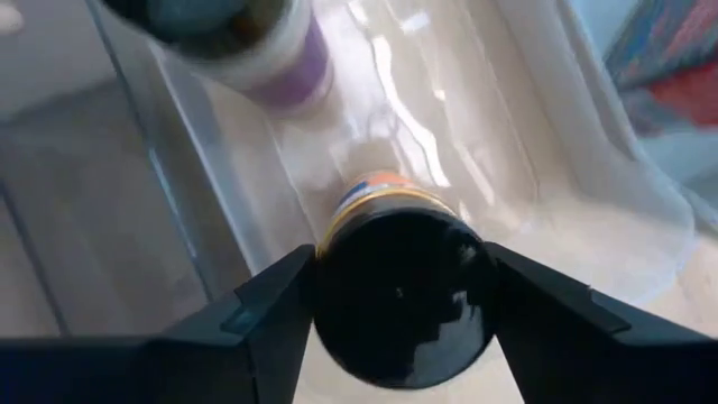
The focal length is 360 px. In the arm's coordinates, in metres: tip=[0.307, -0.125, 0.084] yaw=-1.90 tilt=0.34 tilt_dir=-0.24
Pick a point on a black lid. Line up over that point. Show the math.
Black lid: at (402, 294)
Spot straight below the gripper: (391, 265)
Error right in the picture ≈ 0.001 m
Error up in the picture ≈ -0.002 m
Picture right, in the arm's axes = (cos(yaw), sin(yaw)) = (cos(-1.90), sin(-1.90)) = (-0.323, -0.946)
Picture up, in the arm's axes = (-sin(yaw), cos(yaw)) = (0.946, -0.323)
Move = error right · picture right + error up · picture up = 0.001 · (-0.323, -0.946) + (-0.002) · (0.946, -0.323) = (-0.002, 0.000) m
New position = tip + move = (0.307, -0.125) + (-0.002, 0.000) = (0.305, -0.125) m
Length of the move = √((-0.002)² + 0.000²) = 0.002 m
Lined up to begin with (within 0.02 m)? 0.002 < 0.02, so yes
